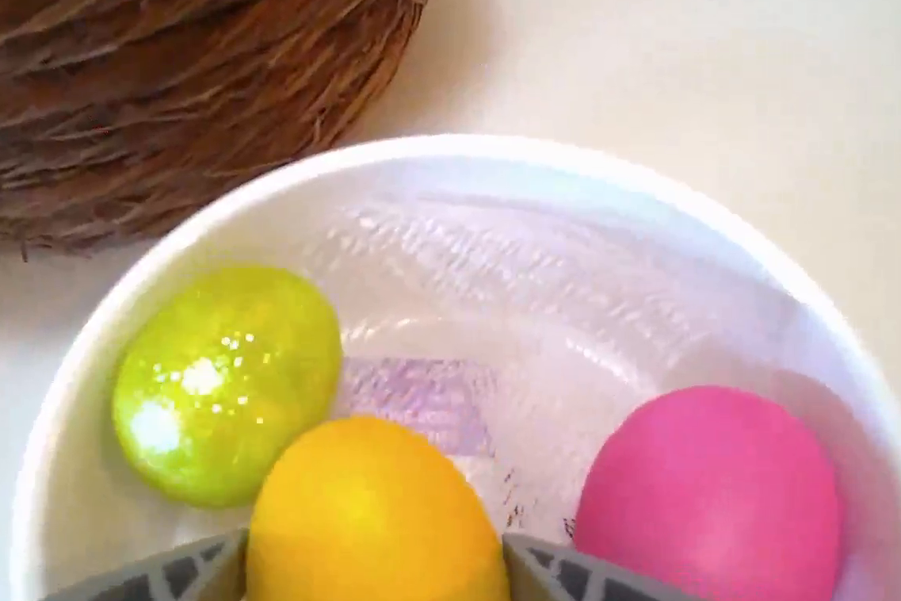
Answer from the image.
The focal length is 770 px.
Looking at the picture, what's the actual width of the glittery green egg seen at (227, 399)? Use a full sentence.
The true width of the glittery green egg seen at (227, 399) is 4.3 cm.

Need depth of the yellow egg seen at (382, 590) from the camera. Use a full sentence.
In camera coordinates, the yellow egg seen at (382, 590) has a depth of 10.5 cm.

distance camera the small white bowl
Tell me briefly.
The depth of the small white bowl is 12.2 cm.

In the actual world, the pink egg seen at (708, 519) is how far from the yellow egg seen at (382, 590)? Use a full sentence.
Going straight from the pink egg seen at (708, 519) to the yellow egg seen at (382, 590) covers 4.8 cm.

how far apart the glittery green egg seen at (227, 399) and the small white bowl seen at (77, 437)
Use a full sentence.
distance from the glittery green egg seen at (227, 399) to the small white bowl is roughly 2.5 cm

